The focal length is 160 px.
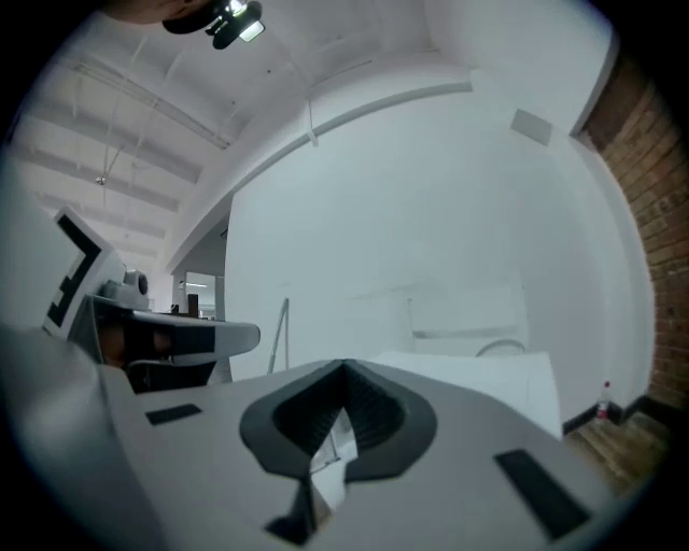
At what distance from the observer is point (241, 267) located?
1.10 meters

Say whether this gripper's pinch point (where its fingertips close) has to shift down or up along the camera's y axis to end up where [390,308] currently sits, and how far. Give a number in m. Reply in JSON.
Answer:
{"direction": "down", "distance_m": 0.069}

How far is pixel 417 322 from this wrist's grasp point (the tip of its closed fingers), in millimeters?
526

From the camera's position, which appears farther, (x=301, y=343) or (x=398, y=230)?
(x=301, y=343)

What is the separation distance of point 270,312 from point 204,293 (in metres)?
4.93

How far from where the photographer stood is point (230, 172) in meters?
1.45

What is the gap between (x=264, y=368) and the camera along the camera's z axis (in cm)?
88.8

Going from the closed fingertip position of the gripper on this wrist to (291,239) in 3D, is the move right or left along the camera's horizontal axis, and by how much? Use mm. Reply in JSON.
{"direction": "left", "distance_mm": 313}

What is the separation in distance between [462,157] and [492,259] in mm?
524

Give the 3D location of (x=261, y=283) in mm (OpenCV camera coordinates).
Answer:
(-545, 34, 984)

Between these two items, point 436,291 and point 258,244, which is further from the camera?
point 258,244

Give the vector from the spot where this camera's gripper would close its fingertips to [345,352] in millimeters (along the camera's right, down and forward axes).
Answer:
(5, 281, 588)

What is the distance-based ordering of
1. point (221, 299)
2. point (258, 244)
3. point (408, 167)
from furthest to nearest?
1. point (221, 299)
2. point (258, 244)
3. point (408, 167)

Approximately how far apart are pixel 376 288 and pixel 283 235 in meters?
0.66

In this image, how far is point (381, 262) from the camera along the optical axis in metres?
0.69

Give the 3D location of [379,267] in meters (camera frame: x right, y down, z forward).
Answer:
(0.146, -0.047, 0.687)

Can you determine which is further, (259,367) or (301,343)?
(259,367)

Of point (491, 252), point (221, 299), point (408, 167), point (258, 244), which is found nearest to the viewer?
point (491, 252)

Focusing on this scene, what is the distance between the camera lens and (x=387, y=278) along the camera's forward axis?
667 millimetres

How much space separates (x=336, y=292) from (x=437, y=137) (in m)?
0.99

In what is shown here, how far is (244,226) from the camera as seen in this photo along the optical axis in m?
1.17

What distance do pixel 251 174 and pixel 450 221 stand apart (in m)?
1.62

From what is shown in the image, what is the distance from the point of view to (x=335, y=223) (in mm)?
811

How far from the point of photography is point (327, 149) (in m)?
0.93

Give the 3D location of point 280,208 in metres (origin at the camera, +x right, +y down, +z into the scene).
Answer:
(-0.440, -0.476, 1.011)

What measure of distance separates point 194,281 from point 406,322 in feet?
17.85

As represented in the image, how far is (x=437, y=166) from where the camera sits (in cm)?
63.0
